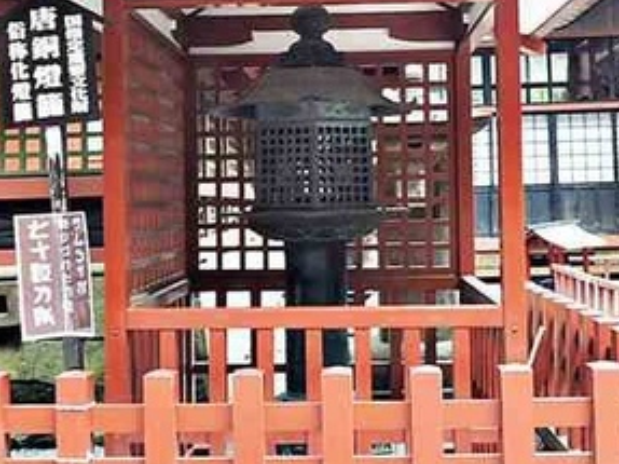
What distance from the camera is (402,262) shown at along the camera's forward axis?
19.2 ft

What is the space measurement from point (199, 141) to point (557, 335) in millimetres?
2548

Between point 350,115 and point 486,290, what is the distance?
1.38m

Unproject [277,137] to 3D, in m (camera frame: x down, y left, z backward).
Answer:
(-0.48, 0.16, -4.38)

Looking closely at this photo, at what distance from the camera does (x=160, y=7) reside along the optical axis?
4431 mm

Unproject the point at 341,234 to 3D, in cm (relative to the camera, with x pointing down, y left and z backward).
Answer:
(1, -16, -448)

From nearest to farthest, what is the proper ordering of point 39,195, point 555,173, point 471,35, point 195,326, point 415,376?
1. point 415,376
2. point 195,326
3. point 471,35
4. point 39,195
5. point 555,173

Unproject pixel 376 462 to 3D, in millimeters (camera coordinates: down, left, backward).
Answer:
(812, -236, -3195)

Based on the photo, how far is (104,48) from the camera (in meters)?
3.83

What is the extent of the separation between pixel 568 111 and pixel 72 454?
1177 centimetres

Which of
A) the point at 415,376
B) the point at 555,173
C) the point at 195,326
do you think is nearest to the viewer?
the point at 415,376

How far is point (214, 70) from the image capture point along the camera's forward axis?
5.71 meters

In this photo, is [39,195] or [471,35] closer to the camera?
[471,35]

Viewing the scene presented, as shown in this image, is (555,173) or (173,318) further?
(555,173)

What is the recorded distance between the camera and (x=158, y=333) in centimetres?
404

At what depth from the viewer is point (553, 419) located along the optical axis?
3172mm

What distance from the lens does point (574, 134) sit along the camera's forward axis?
1375 cm

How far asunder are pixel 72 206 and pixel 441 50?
9.97 ft

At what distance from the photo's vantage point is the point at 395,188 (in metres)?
5.88

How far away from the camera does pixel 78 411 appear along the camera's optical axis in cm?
321

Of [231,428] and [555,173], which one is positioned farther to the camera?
[555,173]

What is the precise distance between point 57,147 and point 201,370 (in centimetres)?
173

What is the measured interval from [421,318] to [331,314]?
39 centimetres
